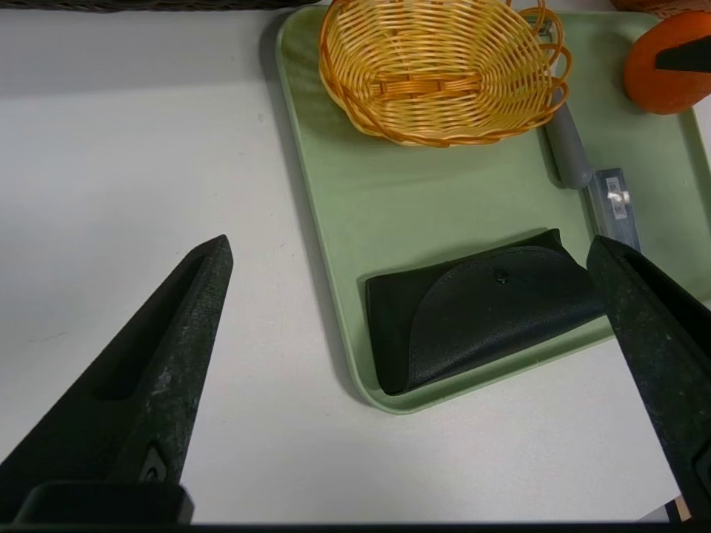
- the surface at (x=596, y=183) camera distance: 368 mm.
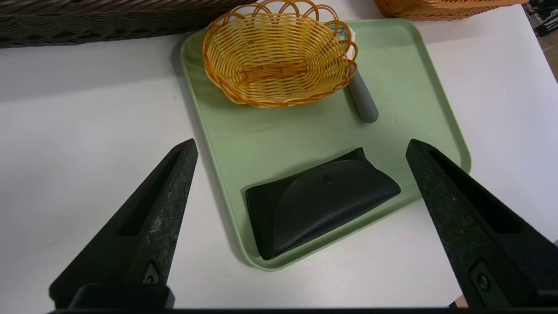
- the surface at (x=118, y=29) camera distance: 258 mm.
